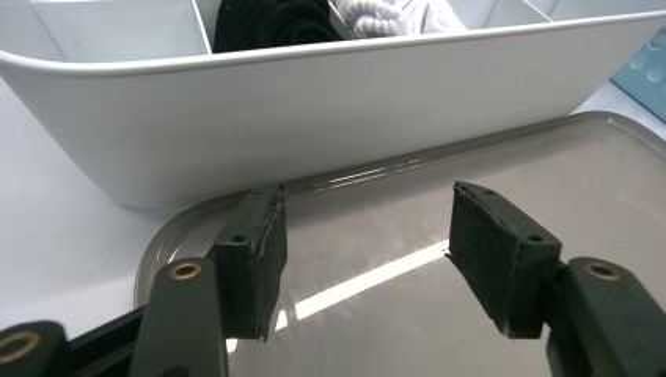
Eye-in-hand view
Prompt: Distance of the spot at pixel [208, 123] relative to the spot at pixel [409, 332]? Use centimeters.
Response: 10.7

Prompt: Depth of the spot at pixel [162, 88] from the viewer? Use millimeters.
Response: 95

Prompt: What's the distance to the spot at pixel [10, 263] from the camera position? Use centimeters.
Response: 12.8

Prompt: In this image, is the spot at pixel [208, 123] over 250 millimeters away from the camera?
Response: No

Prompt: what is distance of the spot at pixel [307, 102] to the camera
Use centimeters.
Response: 12.1

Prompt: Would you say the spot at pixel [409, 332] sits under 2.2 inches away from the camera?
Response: No

